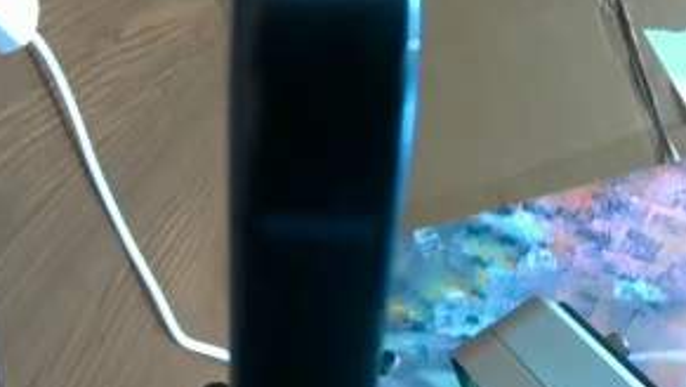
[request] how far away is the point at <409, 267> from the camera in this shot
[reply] 115.9 cm
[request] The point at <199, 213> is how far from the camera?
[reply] 78.3 cm
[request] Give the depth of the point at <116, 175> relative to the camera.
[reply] 67.4 cm
